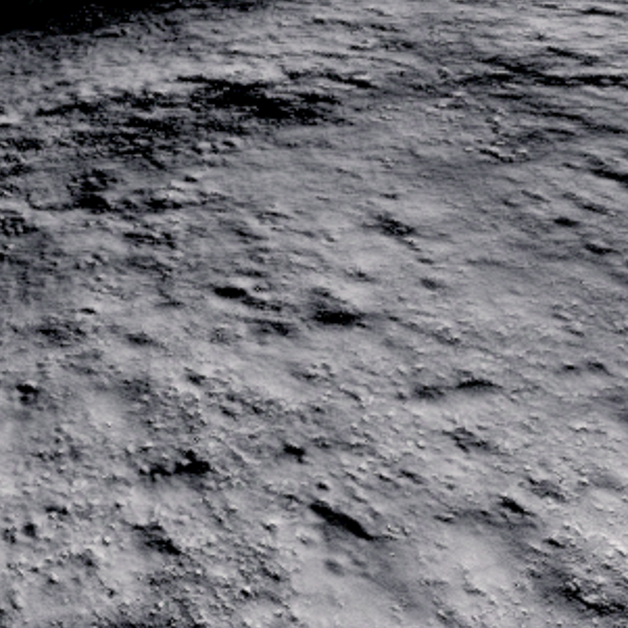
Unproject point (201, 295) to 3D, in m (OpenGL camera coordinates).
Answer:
(-2.19, 0.43, -12.95)

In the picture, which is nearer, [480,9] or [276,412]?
[276,412]

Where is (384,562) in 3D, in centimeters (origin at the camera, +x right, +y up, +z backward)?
(77, -267, -815)

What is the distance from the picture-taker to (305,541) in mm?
8484

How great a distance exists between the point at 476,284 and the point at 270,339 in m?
3.74

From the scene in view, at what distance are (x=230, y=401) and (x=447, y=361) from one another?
3347 mm

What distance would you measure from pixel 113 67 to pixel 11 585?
24.1 metres

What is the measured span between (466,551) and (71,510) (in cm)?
501

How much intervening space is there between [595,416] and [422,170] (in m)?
7.91

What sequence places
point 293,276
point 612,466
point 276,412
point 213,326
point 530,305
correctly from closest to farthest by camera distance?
point 612,466
point 276,412
point 530,305
point 213,326
point 293,276

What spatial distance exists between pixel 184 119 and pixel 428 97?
7.89m

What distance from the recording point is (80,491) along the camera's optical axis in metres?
9.52

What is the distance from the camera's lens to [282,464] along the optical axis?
9.43m

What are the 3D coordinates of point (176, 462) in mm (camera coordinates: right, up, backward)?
(-1921, -1957, -9708)

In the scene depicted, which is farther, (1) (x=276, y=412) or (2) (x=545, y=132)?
(2) (x=545, y=132)

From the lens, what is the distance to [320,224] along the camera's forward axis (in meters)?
14.4

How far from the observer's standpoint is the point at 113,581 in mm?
8388

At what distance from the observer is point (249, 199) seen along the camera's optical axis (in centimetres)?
1585

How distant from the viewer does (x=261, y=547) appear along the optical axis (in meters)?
8.50

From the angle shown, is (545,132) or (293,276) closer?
(293,276)

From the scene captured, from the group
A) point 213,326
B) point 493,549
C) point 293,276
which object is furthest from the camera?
point 293,276

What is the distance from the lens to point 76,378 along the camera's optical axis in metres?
11.5

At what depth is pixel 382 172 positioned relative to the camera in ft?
52.0
